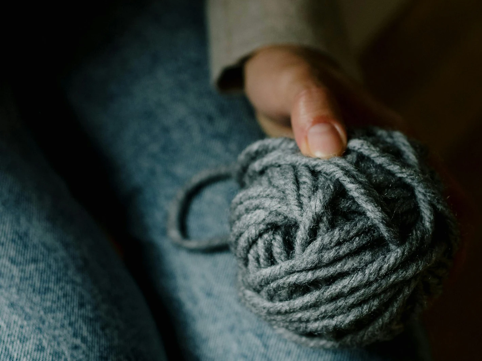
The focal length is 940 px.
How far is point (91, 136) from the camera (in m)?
0.501
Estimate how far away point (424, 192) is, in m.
0.375
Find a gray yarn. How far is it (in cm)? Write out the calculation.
Position in the image: (334, 235)
Edges: (168, 221), (456, 247)
Size in pixels = √((456 − 168)² + (247 − 221)²) = 289 px
Physical size ≈ 11.5 cm
Depth = focal length × physical size / size in pixels = 940 × 11.5 / 289 = 37.4 cm
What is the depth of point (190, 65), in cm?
49.7
